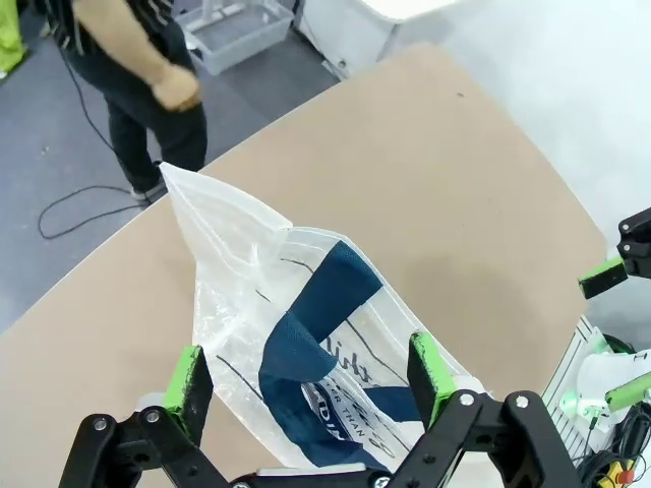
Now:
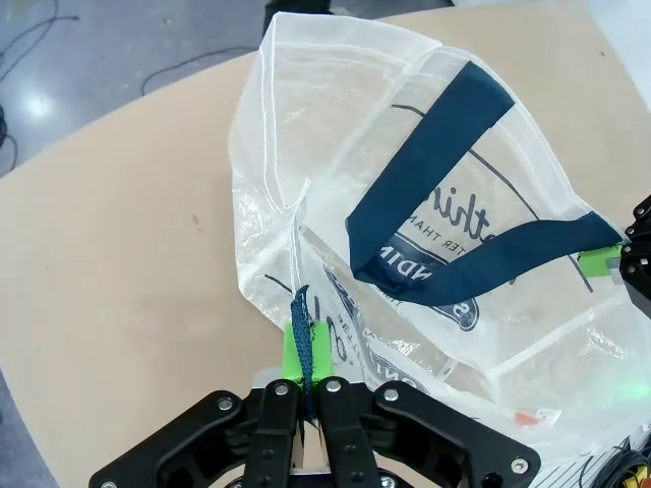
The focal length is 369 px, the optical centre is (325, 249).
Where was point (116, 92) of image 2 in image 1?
[17, 235]
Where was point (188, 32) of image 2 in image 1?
[67, 155]
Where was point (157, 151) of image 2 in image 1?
[39, 382]
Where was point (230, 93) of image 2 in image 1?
[76, 312]
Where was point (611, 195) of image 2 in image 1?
[489, 262]
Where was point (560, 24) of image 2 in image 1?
[402, 81]
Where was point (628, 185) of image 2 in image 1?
[509, 239]
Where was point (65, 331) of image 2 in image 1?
out of view
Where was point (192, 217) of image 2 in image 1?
hidden
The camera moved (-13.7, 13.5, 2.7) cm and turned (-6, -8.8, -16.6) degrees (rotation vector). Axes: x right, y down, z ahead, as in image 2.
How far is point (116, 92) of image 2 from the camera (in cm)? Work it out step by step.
Match in image 1: (17, 235)
Lens distortion: too large to triangulate
Depth by eye: about 127.7 cm
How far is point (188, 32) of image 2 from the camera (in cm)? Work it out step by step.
Match in image 1: (67, 155)
Lens distortion: too large to triangulate
Depth by eye: about 135.3 cm
